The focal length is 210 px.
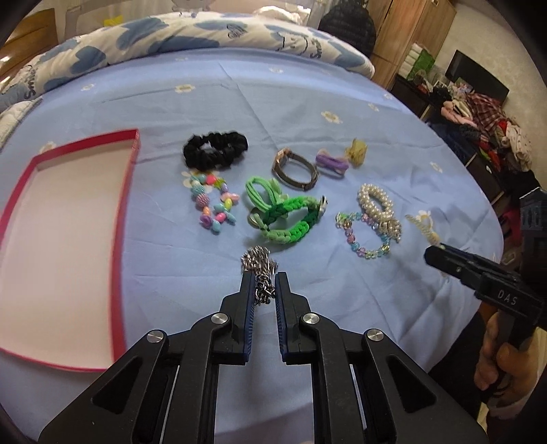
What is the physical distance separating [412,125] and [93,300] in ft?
3.064

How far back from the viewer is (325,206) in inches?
8.72

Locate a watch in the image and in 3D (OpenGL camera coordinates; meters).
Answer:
(295,169), at (0.042, 0.074, -0.274)

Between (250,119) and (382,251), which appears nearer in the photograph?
(382,251)

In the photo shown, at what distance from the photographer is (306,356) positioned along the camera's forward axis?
6.6 cm

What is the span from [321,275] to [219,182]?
0.472ft

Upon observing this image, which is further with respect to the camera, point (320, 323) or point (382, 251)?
point (382, 251)

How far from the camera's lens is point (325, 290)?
176 mm

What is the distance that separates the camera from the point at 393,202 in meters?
0.277

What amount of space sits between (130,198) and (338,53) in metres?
1.161

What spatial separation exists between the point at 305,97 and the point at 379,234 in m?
0.393

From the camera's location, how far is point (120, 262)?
0.148m

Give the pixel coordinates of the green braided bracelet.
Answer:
(289, 219)

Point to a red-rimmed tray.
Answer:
[68, 245]

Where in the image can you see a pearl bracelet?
(376,202)

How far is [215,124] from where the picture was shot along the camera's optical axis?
30.3 cm

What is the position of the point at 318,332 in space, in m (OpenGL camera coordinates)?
(0.021, -0.041, -0.071)

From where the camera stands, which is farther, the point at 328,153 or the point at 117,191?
the point at 328,153

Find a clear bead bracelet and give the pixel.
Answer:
[362, 236]

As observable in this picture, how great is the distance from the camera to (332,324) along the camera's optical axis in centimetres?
7.5

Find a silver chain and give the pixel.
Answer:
(259, 263)

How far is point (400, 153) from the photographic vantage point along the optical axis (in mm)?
398

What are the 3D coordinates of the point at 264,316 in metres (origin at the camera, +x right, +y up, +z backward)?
(0.000, -0.071, -0.154)
